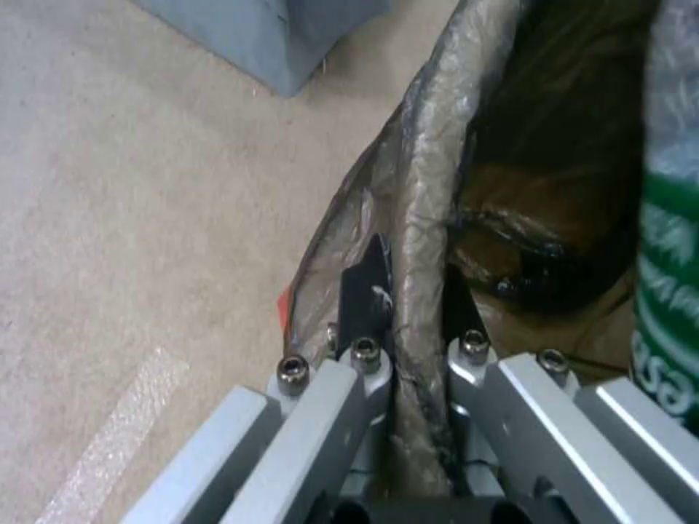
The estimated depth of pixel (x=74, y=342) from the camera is 40.9 cm.
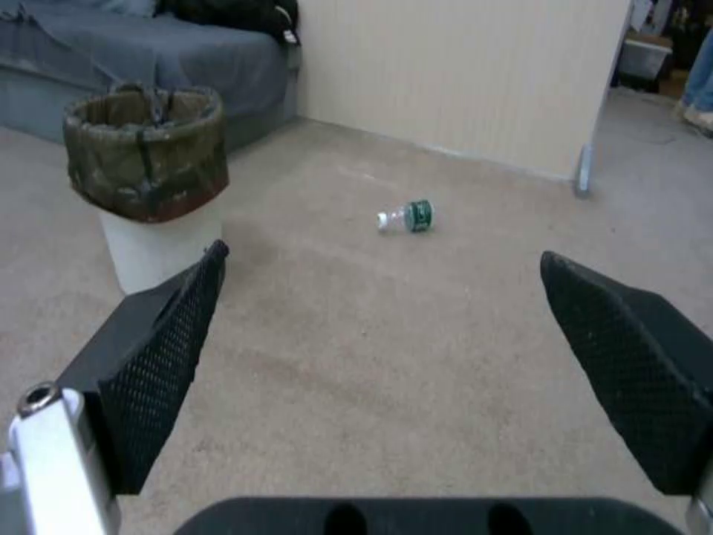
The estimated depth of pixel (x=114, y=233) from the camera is 62.5 cm.
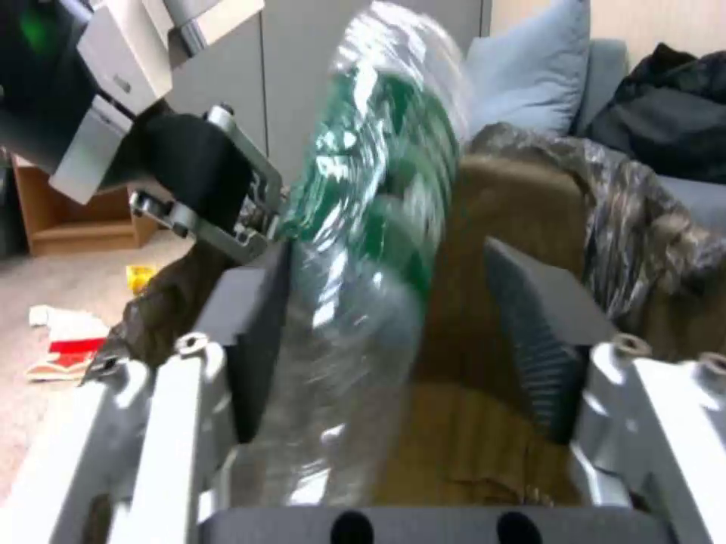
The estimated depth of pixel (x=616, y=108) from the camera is 90.8 cm.
